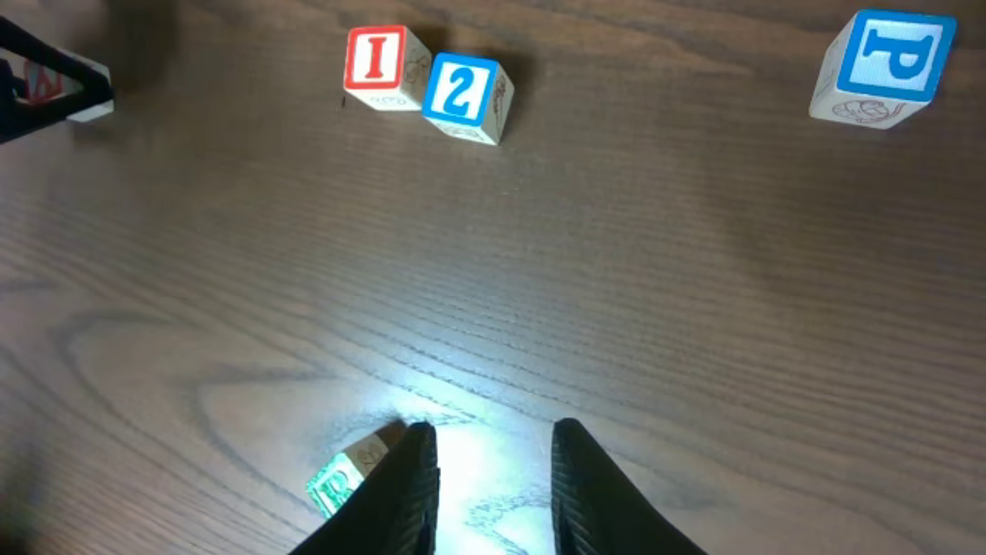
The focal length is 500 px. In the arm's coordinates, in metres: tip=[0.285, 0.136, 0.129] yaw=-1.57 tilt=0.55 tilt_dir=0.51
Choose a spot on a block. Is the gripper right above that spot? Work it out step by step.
Block: pixel (888, 51)
Going straight down, the gripper lands at: (578, 365)
Gap right in the picture ~ 0.111 m
Gap up in the picture ~ 0.116 m
Picture right, in the arm's axes = (cos(yaw), sin(yaw)) = (cos(-1.57), sin(-1.57)) = (0.001, -1.000)
Picture up, in the arm's axes = (-sin(yaw), cos(yaw)) = (1.000, 0.001)
Move = gap right * picture right + gap up * picture up = 0.111 * (0.001, -1.000) + 0.116 * (1.000, 0.001) = (0.116, -0.111) m
Target = tip + move = (0.285, 0.136) + (0.116, -0.111) = (0.401, 0.025) m
Distance to move = sqrt(0.116**2 + (-0.111)**2) = 0.161 m
Lined up (within 0.02 m)? 0.161 >= 0.02, so no
